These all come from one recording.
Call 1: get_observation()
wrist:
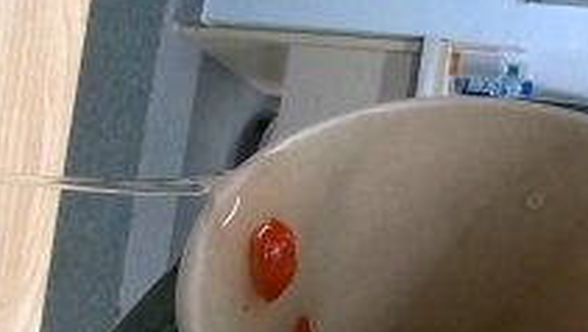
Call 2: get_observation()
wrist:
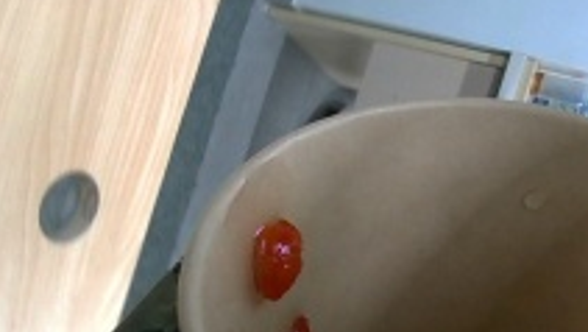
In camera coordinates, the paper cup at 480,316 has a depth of five inches.
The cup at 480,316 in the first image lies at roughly five inches from the camera.
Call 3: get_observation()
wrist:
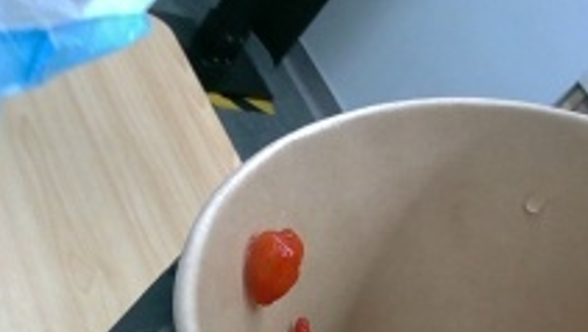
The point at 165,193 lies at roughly twenty-one inches from the camera.
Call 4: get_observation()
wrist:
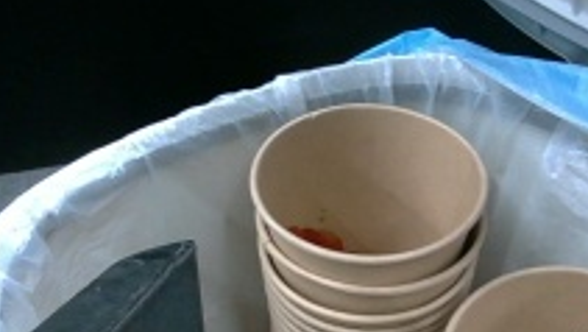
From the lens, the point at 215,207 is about nine inches away.
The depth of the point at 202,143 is eight inches.
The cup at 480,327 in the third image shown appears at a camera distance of five inches.
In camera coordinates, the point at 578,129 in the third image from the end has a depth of four inches.
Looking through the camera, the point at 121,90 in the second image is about eighteen inches away.
